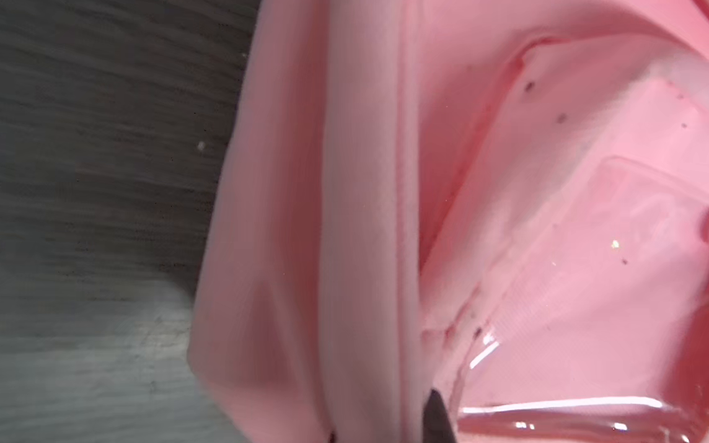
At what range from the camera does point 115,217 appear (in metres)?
0.117

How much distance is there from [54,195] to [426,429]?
0.336 ft

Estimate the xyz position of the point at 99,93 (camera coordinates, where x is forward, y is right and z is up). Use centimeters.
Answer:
(10.7, -6.4, 3.0)

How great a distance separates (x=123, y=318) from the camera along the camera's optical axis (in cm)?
12.6

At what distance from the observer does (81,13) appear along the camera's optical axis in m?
0.101

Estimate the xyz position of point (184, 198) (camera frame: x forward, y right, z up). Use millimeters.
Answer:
(124, -48, 7)

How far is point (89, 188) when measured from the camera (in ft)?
0.370

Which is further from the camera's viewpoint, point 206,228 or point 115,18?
point 206,228

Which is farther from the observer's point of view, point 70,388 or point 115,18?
point 70,388

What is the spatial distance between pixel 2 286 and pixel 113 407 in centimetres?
4.4

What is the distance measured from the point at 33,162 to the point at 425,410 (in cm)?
10.6

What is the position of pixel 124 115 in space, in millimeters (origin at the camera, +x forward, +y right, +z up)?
(111, -59, 26)

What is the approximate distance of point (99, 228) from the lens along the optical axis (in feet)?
0.382

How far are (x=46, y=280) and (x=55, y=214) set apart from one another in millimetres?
16

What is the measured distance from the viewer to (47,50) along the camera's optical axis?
0.101 metres

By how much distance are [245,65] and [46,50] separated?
46 millimetres

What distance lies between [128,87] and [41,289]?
53 millimetres

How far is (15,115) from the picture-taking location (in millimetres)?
102

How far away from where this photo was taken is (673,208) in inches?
4.41

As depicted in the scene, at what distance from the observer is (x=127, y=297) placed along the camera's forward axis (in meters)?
0.125
